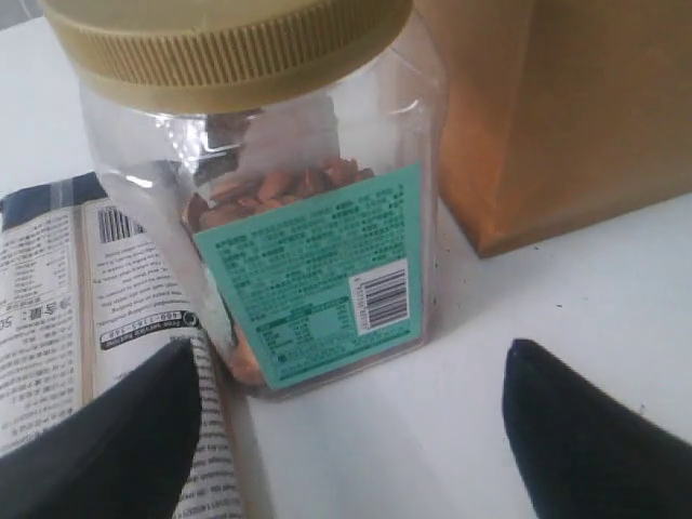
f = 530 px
1. Of the spot at pixel (473, 329) and the spot at pixel (169, 216), which one is farther from the camera?
The spot at pixel (473, 329).
2. Of the spot at pixel (689, 204) and the spot at pixel (161, 69), which one is farther from the camera?
The spot at pixel (689, 204).
3. Of the spot at pixel (661, 105) and the spot at pixel (348, 43), which one is farther from the camera?
The spot at pixel (661, 105).
4. need distance the spot at pixel (161, 69) to the spot at pixel (348, 43)
4.1 centimetres.
5. depth of the spot at pixel (220, 142)
13.1 centimetres.
6. If I drew a straight line from the spot at pixel (169, 216) to the spot at pixel (473, 329), how long would it be?
15.0 centimetres.
